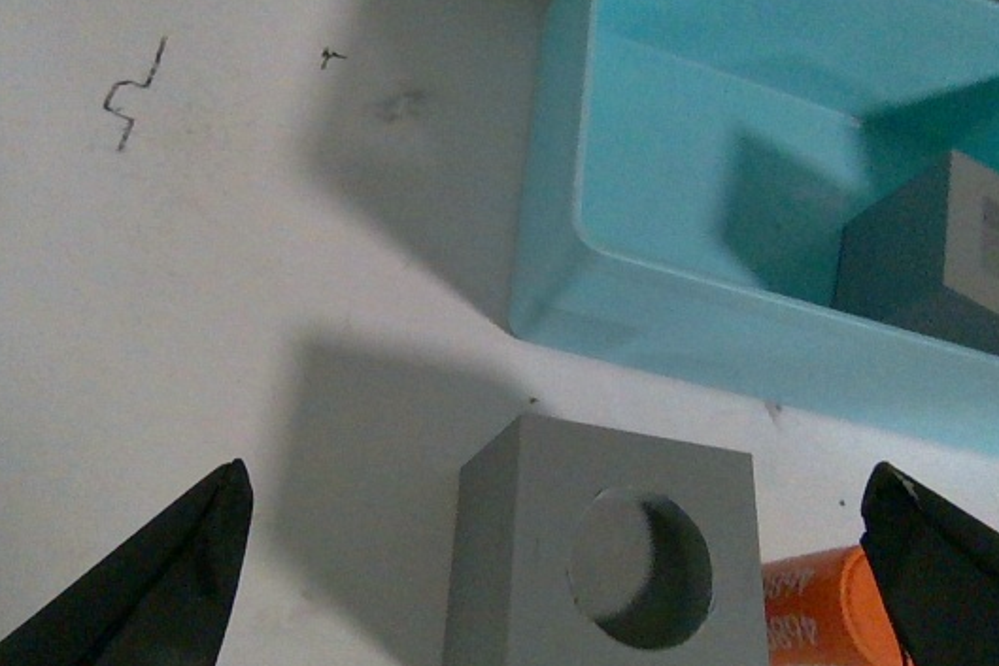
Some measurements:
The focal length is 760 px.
Q: How far is the round-recess cube in front of your fingers, counting only the gripper's forward direction?
(A) 2 inches (B) 4 inches
A: (B)
Q: Aligning with the round-recess cube. Lateral correction? Vertical correction?
(A) 1 inch right, 5 inches up (B) 1 inch right, 5 inches down (C) 1 inch left, 5 inches down (D) 1 inch left, 5 inches up
A: (B)
